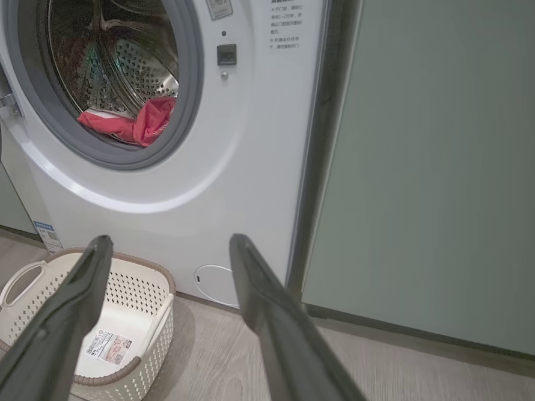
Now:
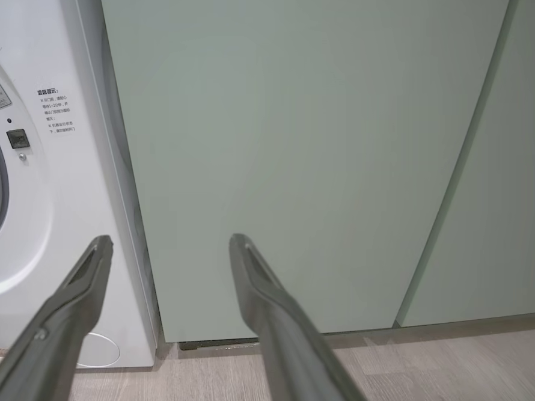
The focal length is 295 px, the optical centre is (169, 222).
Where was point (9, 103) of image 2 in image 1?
[230, 12]
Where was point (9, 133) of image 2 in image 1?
[219, 47]
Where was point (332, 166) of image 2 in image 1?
out of view
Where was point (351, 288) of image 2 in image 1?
out of view
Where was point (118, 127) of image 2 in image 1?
[345, 49]
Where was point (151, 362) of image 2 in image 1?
hidden
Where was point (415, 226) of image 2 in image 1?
out of view
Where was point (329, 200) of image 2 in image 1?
out of view
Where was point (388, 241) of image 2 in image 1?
out of view
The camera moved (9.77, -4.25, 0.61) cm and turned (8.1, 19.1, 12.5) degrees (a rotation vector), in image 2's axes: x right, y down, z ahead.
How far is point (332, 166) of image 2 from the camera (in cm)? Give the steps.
In image 1: out of view, so can't triangulate
Estimated depth ~ 37.7 cm
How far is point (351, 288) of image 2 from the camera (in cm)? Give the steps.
In image 1: out of view, so can't triangulate
Estimated depth ~ 49.0 cm
